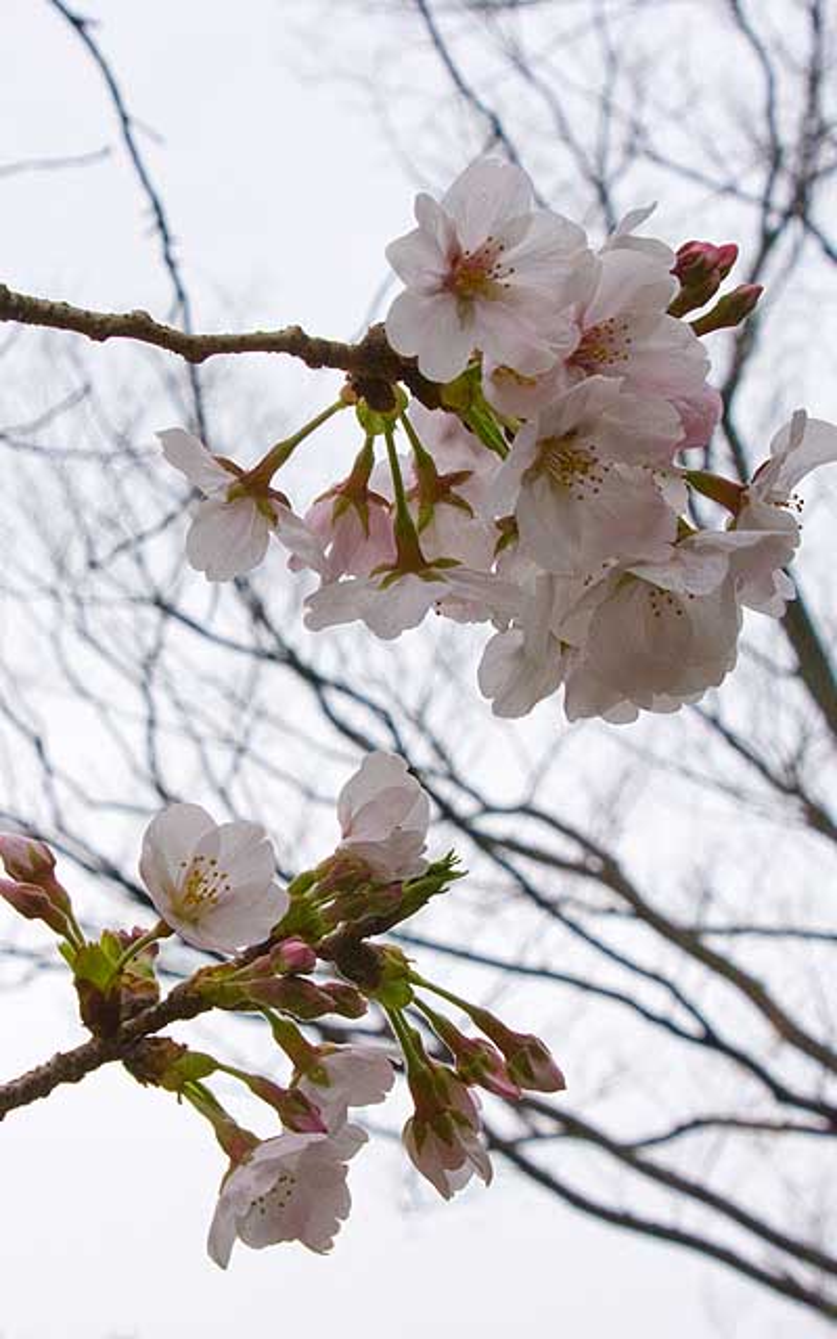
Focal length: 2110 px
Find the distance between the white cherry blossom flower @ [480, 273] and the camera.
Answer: 31.9 cm, roughly.
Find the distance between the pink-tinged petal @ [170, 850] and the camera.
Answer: 33.6 cm, roughly.
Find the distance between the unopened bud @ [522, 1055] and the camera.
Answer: 34.8 cm, roughly.
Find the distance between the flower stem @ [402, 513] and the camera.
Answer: 34.8 cm, roughly.
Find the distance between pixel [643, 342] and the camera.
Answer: 31.4 cm, roughly.
